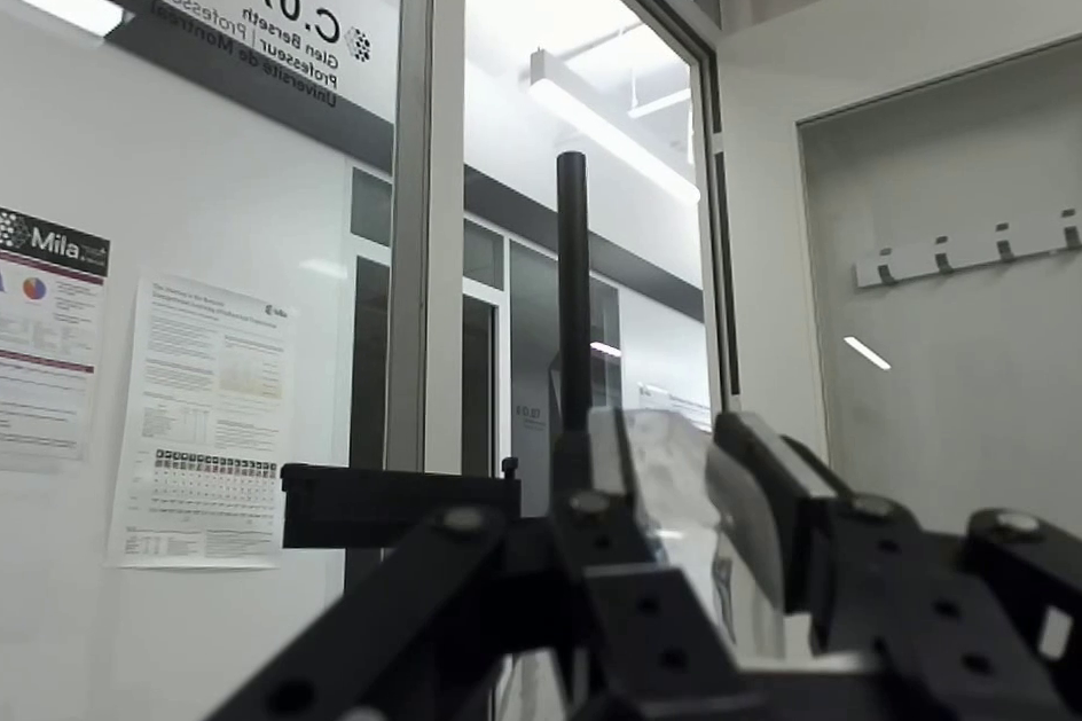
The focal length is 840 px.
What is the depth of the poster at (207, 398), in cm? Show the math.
Actual span ≈ 84.6 cm
Endpoints: (192, 566), (217, 288)
Span in the image = √((217 − 192)² + (566 − 288)²) = 279 px
Depth = focal length × actual span ÷ span in the image = 840 × 84.6 ÷ 279 = 254.7 cm
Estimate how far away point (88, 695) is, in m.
2.163
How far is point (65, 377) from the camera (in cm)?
223.1
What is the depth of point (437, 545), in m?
0.115
